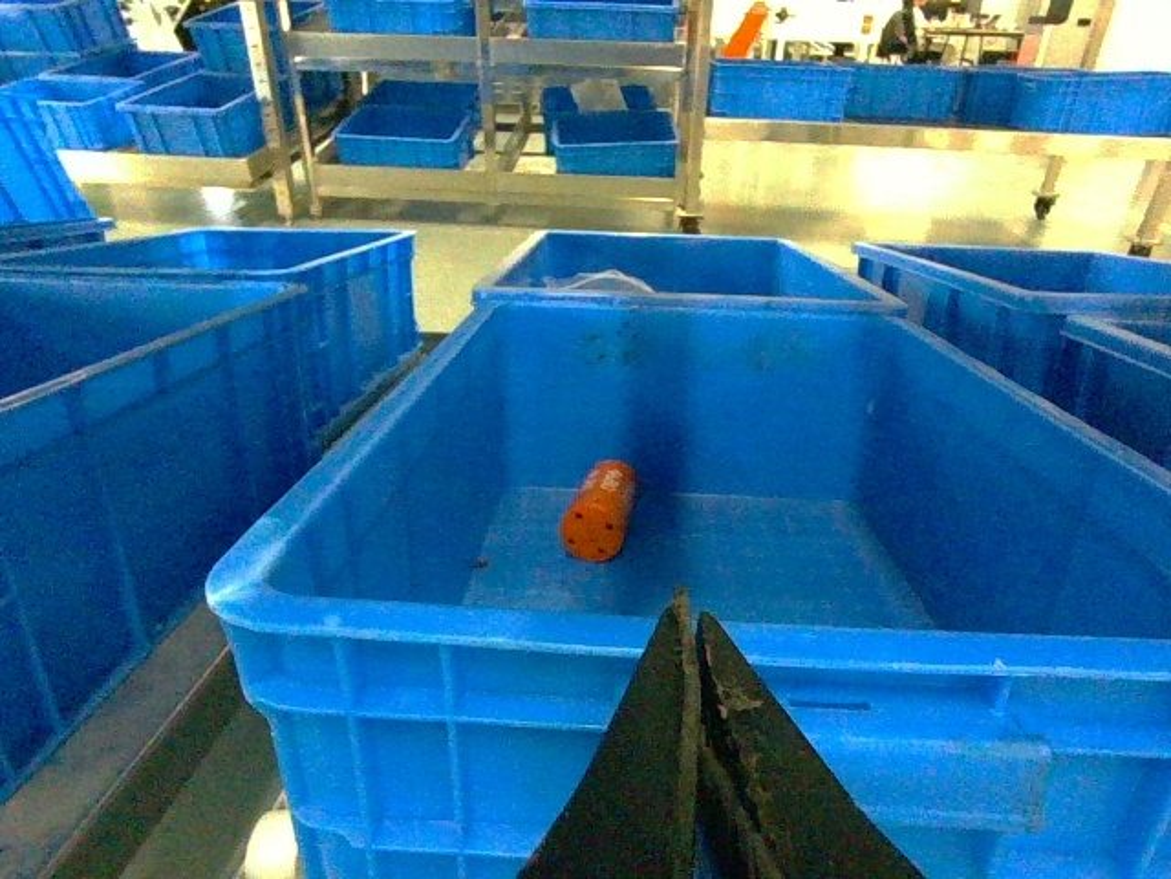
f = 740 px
From the image, the width of the orange cylindrical cap near x=601, y=508 is estimated at 4 cm.
From the lens, the orange cylindrical cap near x=601, y=508 is about 50 cm away.
